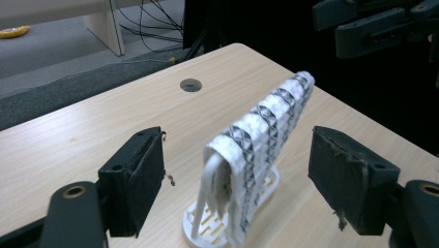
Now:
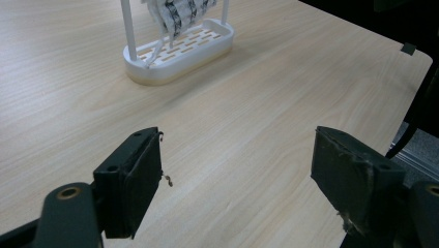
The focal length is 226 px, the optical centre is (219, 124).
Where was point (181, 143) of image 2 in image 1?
out of view
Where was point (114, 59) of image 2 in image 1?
[169, 214]
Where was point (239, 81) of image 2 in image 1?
[286, 239]
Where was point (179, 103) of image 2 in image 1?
out of view
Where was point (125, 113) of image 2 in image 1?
out of view
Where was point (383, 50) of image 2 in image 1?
[421, 170]
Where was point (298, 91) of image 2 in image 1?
out of view
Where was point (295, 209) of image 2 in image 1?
out of view
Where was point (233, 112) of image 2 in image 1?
out of view
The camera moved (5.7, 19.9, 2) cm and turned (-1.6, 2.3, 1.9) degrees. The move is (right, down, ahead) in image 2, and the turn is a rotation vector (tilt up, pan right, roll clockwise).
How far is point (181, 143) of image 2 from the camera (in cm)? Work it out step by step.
Same point in image 1: out of view, so can't triangulate
Estimated depth ≈ 21.1 cm
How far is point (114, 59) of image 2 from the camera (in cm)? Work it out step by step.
Same point in image 1: (169, 214)
Lens distortion: small
With the camera's turn undone = (169, 214) rotated by (1.6, -2.3, -1.9) degrees = (163, 209)
Shift in y = 209 − 59 = 150 px
Pixels from centre = 209 − 124 = 85 px
Depth = (focal length × move down − pixels from centre × move ahead) / shift = (226 × 19.9 − 85 × 2) / 150 = (4497.4 − 170) / 150 = 4327.4 / 150 = 28.8 cm
